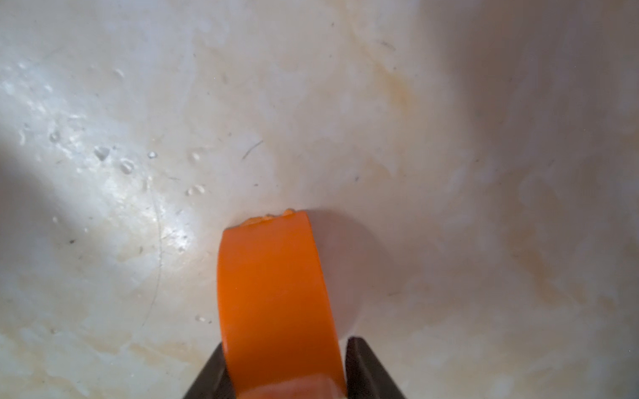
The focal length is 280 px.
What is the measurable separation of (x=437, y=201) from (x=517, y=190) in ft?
0.106

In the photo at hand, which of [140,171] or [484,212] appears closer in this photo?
[140,171]

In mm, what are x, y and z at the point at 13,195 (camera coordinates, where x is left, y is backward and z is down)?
(101, -83, -1)

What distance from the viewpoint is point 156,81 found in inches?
3.19

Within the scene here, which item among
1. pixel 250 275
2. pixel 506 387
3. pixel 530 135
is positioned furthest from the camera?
pixel 506 387

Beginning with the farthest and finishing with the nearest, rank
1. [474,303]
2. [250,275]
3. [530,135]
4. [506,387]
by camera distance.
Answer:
[506,387]
[474,303]
[530,135]
[250,275]

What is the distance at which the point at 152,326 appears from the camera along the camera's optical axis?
10.9cm

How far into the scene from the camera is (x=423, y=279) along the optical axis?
126mm

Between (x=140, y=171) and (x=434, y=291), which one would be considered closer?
(x=140, y=171)

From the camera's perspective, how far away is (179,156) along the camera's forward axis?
89mm

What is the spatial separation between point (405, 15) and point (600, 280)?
0.144 m

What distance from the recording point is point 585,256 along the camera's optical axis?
13.7 cm

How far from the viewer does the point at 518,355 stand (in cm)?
15.3

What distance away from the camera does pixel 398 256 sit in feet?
0.392

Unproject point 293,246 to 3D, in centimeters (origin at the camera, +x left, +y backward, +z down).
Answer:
(0.9, -8.9, 1.4)

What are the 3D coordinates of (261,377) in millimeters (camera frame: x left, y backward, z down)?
(16, -75, 45)

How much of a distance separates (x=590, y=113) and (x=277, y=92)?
4.44 inches

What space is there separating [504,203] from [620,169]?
0.154 feet

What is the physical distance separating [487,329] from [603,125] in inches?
3.56

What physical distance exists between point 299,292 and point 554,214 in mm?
112

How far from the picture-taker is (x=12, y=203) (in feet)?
0.273

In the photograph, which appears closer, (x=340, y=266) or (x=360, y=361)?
(x=360, y=361)

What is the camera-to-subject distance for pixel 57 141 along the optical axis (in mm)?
80
